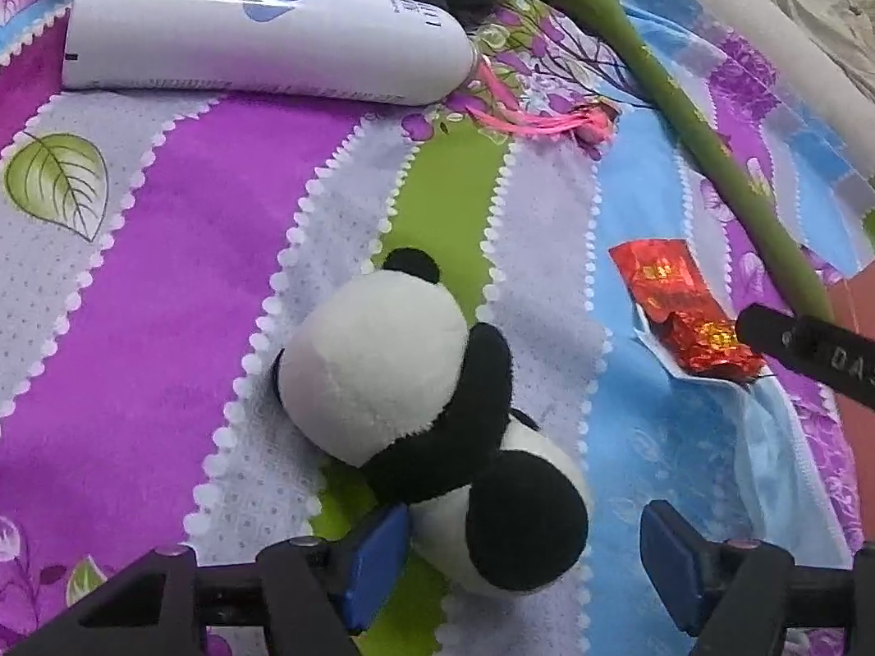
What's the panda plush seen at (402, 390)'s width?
That'd be about 0.048m.
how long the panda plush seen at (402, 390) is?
It measures roughly 0.095m.
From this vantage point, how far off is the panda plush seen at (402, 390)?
Around 0.148m.
